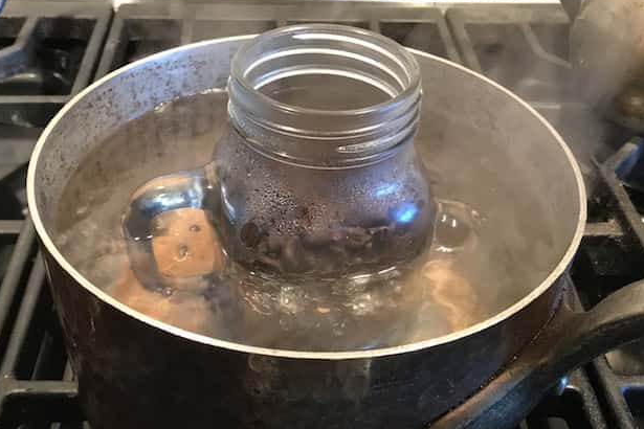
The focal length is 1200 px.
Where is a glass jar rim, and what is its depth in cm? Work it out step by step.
Location: (331, 120)
Opposite edges: (228, 89), (419, 97)
Span in the image = √((419 - 228)² + (97 - 89)²) = 191 px
Actual span ≈ 7.3 cm
Distance from the camera = focal length × actual span / span in the image = 1200 × 7.3 / 191 = 45.9 cm
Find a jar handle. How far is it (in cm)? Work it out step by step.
Location: (154, 207)
Opposite edges: (130, 263), (199, 167)
Span in the image = √((199 - 130)² + (263 - 167)²) = 118 px
Actual span ≈ 4.7 cm
Distance from the camera = focal length × actual span / span in the image = 1200 × 4.7 / 118 = 47.8 cm
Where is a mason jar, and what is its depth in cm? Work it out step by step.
Location: (309, 160)
Opposite edges: (146, 277), (416, 64)
Span in the image = √((416 - 146)² + (277 - 64)²) = 344 px
Actual span ≈ 13.5 cm
Distance from the camera = focal length × actual span / span in the image = 1200 × 13.5 / 344 = 47.1 cm
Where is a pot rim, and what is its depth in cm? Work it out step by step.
Location: (294, 353)
Opposite edges: (26, 202), (571, 256)
Span in the image = √((571 - 26)² + (256 - 202)²) = 548 px
Actual span ≈ 18.2 cm
Distance from the camera = focal length × actual span / span in the image = 1200 × 18.2 / 548 = 39.9 cm
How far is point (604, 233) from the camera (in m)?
0.597
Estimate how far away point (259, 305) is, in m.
0.460
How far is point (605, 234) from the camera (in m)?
0.597
